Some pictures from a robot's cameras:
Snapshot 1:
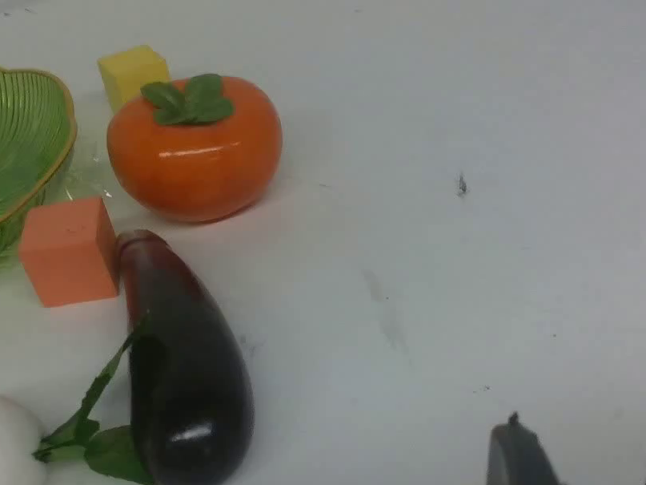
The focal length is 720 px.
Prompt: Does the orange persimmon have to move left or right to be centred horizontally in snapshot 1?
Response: right

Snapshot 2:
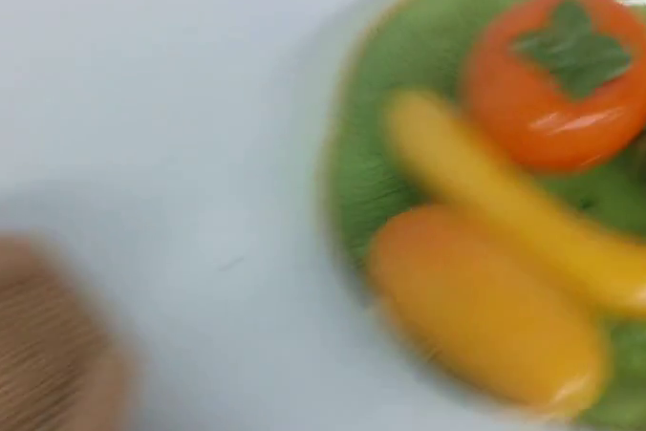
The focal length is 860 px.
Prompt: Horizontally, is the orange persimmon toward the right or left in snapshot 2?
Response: right

